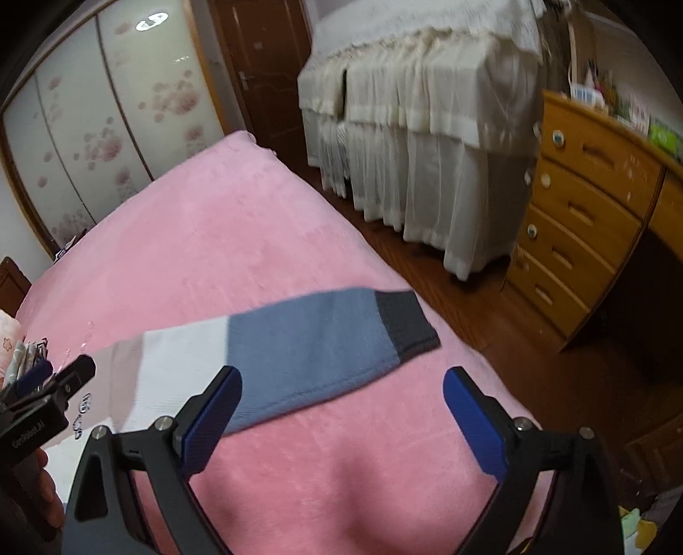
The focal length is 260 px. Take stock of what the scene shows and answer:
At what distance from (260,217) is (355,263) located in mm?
209

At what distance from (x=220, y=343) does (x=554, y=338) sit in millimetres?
972

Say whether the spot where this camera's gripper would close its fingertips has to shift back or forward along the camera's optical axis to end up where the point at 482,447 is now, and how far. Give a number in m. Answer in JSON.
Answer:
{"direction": "back", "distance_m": 0.057}

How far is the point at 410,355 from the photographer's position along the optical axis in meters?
0.227

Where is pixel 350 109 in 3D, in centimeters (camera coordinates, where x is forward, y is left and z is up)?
(92.6, -3.2, 79.4)

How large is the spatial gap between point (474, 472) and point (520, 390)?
666mm

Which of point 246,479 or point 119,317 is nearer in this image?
point 246,479

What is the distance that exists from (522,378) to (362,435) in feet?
2.370

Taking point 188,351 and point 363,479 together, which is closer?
point 363,479

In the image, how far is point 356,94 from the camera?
0.849 m

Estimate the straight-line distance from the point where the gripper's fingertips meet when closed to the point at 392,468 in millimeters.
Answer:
111

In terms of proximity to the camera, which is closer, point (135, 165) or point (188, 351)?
point (188, 351)

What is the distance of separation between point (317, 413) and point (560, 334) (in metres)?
0.911

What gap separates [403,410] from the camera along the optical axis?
0.196 meters

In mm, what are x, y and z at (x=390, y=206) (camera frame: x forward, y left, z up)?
(1034, -200, 365)

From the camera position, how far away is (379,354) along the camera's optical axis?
0.758ft

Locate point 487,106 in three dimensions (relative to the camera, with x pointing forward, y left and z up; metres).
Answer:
(0.453, -0.363, 0.468)

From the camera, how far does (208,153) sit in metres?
1.013

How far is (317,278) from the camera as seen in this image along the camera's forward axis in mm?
308

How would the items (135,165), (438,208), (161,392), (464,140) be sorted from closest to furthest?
1. (161,392)
2. (464,140)
3. (438,208)
4. (135,165)

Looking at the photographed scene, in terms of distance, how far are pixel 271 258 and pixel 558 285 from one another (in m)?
0.783

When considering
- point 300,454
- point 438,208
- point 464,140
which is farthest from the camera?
point 438,208

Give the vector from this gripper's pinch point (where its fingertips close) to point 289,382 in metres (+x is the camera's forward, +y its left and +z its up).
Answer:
(0.097, 0.050, -0.044)

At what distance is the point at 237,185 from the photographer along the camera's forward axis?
0.542m

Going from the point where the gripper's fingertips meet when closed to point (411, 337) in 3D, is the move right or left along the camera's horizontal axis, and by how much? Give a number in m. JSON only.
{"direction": "right", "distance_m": 0.064}

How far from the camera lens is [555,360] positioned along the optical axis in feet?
2.085

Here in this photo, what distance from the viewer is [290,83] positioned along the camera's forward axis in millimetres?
1994
